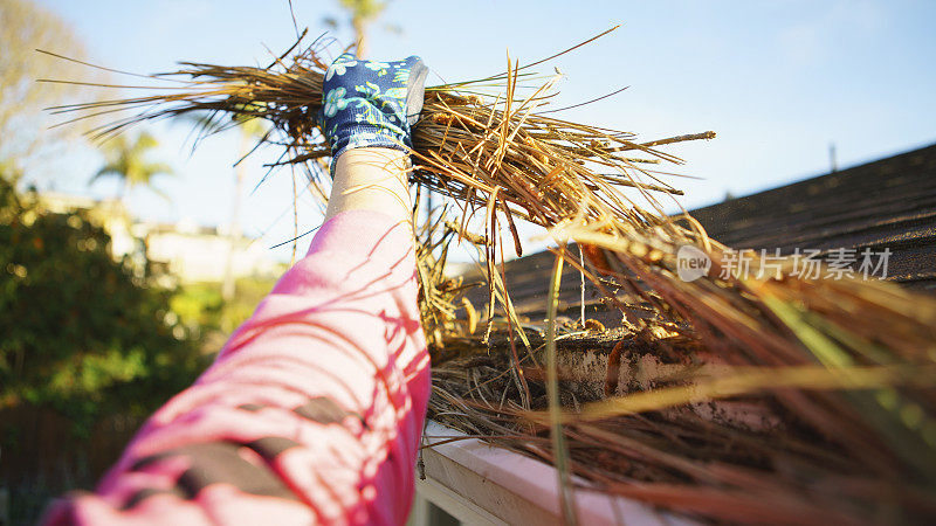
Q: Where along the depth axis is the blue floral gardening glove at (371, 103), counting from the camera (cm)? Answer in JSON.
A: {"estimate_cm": 51.8}
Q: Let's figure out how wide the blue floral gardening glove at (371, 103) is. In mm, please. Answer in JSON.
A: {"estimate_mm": 99}
